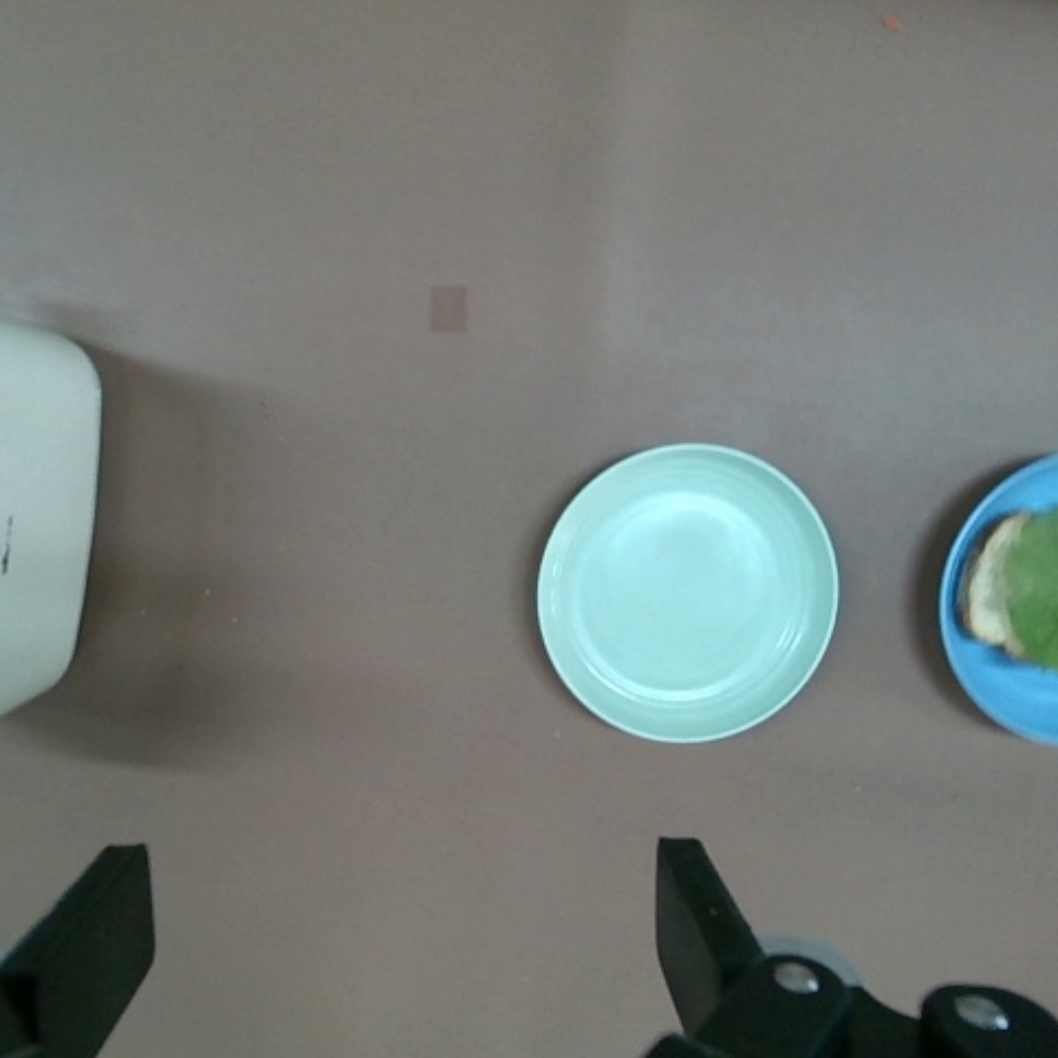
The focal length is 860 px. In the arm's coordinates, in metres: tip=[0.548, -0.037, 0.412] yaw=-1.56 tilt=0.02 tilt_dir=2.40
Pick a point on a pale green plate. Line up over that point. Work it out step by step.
Pale green plate: at (688, 571)
Where the gripper would land: (458, 565)
Error right in the image ≈ 0.155 m
Error up in the image ≈ -0.008 m
Image right, in the arm's axes = (cos(yaw), sin(yaw)) = (cos(-1.56), sin(-1.56)) = (0.011, -1.000)
Image up, in the arm's axes = (-sin(yaw), cos(yaw)) = (1.000, 0.011)
Move = error right × image right + error up × image up = 0.155 × (0.011, -1.000) + (-0.008) × (1.000, 0.011) = (-0.006, -0.155) m
Goal = tip + move = (0.548, -0.037) + (-0.006, -0.155) = (0.542, -0.192) m
Distance to move = √((-0.006)² + (-0.155)²) = 0.155 m
Lined up already (within 0.02 m)? 0.155 ≥ 0.02, so no
